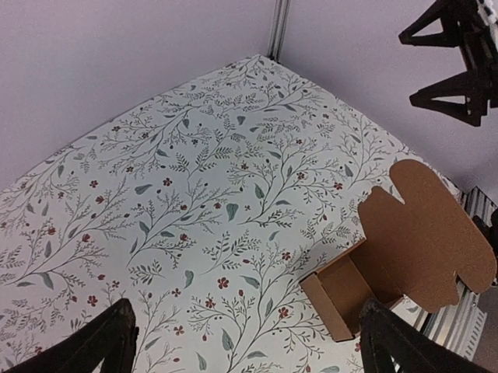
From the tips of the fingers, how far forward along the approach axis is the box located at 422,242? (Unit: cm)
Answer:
~14.4 cm.
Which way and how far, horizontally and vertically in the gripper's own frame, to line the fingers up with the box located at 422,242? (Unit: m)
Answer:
Right: 0.205 m, down: 0.086 m.
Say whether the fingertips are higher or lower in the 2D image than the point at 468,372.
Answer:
Higher.
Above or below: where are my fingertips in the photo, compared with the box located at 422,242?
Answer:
Below.
